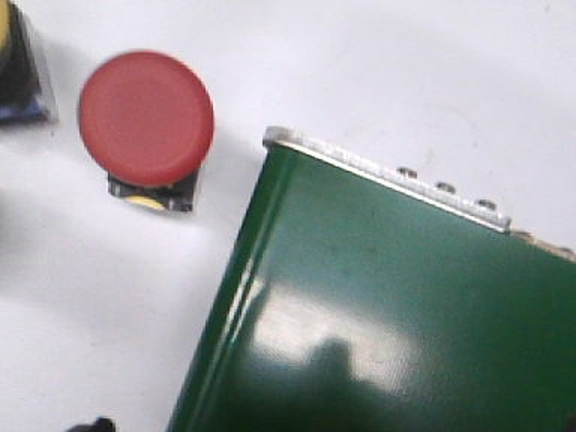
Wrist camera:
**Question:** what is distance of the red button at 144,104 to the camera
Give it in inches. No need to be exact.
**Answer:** Roughly 8in.

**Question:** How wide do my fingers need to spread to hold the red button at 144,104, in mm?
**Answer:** Roughly 38mm.

